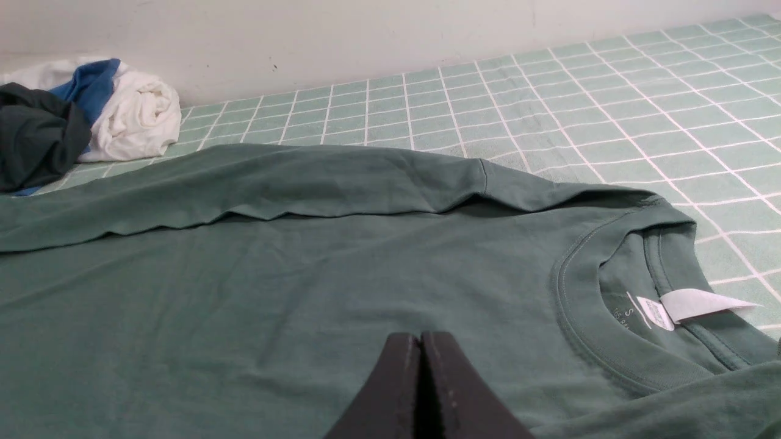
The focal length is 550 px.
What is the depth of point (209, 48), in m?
0.739
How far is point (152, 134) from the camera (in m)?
0.668
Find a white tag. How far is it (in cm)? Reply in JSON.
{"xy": [655, 311], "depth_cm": 32.1}
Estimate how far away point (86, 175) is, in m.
0.621
